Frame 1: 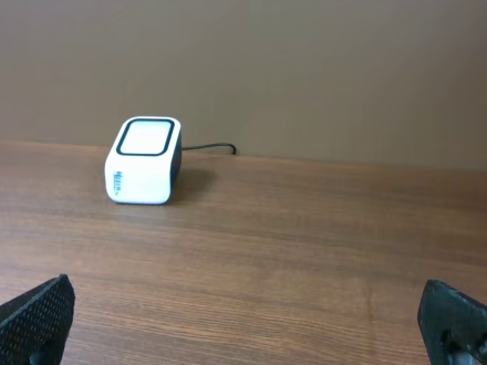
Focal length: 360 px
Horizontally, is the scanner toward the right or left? Left
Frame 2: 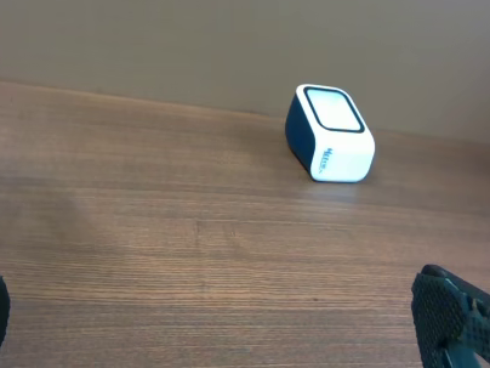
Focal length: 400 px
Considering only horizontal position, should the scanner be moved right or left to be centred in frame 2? Left
